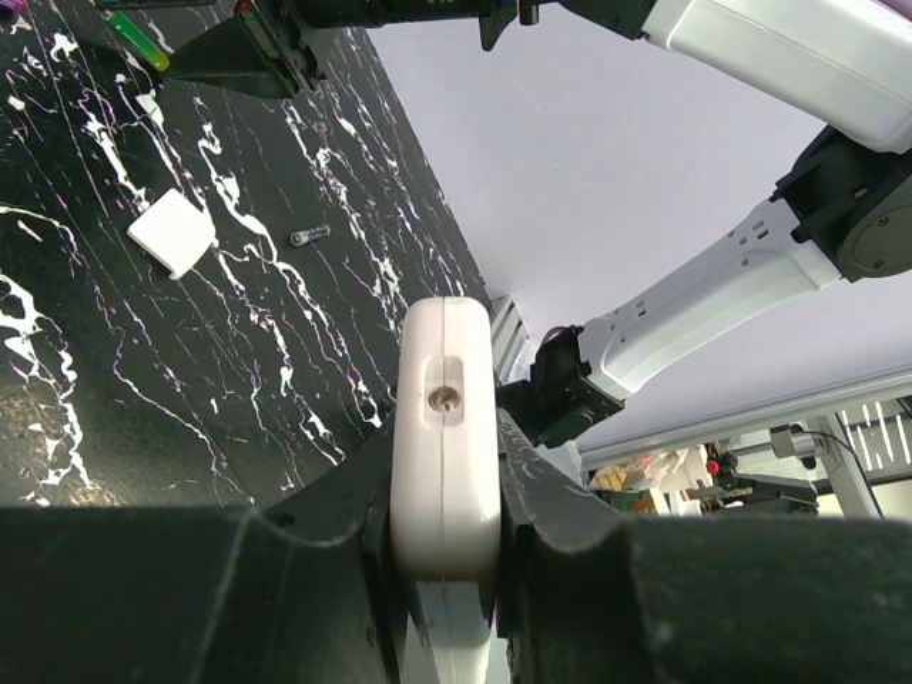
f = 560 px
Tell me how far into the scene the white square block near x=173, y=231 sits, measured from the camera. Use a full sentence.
Along the camera's viewing axis, the white square block near x=173, y=231 is 0.304 m out.

